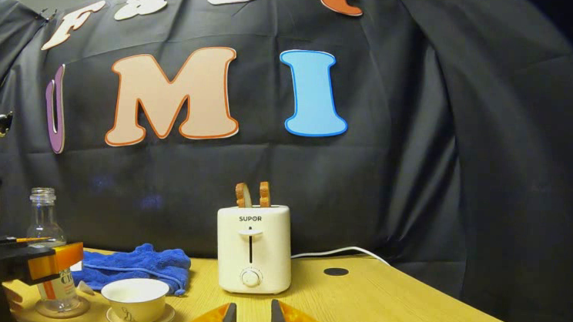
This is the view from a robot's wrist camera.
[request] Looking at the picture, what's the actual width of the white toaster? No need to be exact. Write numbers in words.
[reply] One hundred twenty-four millimetres.
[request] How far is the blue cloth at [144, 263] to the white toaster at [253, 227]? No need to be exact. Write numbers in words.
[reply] Two hundred eighteen millimetres.
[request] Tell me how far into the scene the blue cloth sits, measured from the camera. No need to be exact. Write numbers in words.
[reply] Four hundred two millimetres.
